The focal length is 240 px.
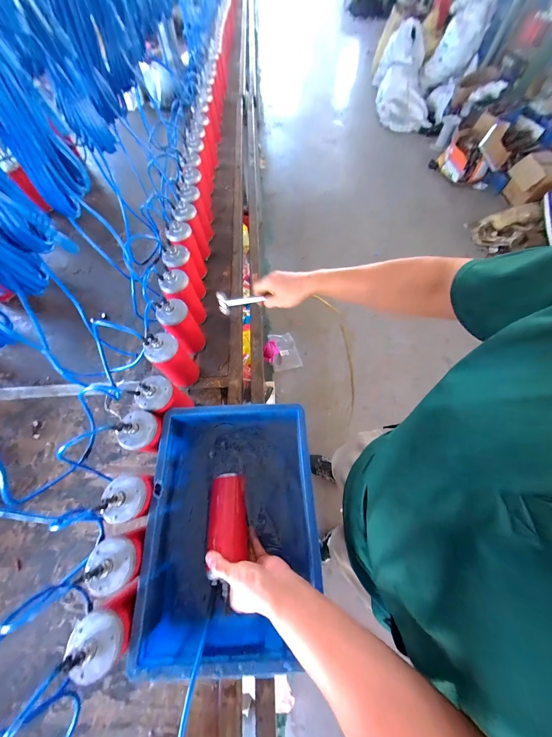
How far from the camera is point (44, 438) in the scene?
619mm

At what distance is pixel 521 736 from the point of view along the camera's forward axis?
0.482 feet

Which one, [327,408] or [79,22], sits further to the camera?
[327,408]

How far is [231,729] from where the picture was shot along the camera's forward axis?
42.1 centimetres

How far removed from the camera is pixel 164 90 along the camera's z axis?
118.8 cm

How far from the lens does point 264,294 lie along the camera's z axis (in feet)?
1.776

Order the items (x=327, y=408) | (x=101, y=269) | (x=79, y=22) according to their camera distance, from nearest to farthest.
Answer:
(x=79, y=22), (x=101, y=269), (x=327, y=408)

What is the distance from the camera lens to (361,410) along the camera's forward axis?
1475mm

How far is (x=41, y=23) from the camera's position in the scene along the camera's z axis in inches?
15.82

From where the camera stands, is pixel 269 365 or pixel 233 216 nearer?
pixel 233 216

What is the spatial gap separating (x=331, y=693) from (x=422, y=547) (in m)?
0.189

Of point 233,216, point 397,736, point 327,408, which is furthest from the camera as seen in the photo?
point 327,408

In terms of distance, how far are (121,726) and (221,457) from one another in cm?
47.3

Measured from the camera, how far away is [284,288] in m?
0.491

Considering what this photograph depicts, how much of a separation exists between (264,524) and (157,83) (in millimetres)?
1974

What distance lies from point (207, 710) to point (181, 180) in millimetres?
1299

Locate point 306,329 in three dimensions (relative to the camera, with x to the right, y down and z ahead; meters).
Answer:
(0.197, -0.252, 1.547)

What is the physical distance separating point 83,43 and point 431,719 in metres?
1.249

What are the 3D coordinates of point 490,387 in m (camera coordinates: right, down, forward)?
(0.212, 0.019, 0.235)

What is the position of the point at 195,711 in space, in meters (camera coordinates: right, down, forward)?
(-0.142, 0.606, 0.423)

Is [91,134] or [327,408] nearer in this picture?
[91,134]

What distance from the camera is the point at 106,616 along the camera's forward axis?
35.5 cm

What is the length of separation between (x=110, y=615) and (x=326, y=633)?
1.041 feet
